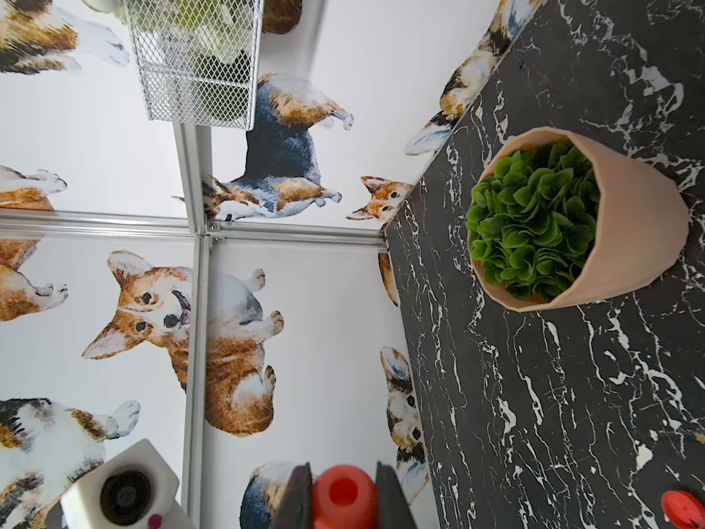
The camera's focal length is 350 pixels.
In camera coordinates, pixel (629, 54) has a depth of 33.5 centimeters.
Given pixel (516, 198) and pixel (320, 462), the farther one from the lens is pixel (320, 462).
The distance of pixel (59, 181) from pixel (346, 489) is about 74.8 centimeters.
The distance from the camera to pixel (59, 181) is 60.4 centimeters.
